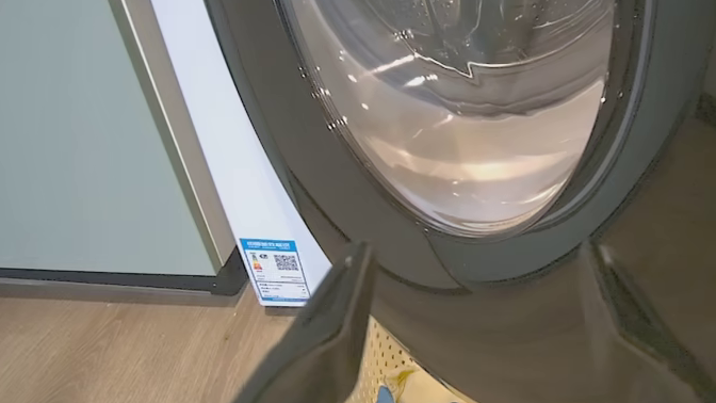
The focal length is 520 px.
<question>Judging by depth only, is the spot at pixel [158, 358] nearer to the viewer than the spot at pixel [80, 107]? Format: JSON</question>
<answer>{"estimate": false}</answer>
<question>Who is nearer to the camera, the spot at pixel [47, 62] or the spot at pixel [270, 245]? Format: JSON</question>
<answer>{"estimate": "spot at pixel [47, 62]"}</answer>
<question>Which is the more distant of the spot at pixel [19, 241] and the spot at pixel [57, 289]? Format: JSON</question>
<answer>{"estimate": "spot at pixel [57, 289]"}</answer>
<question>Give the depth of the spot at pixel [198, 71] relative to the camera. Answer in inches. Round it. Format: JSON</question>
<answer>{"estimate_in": 21}</answer>
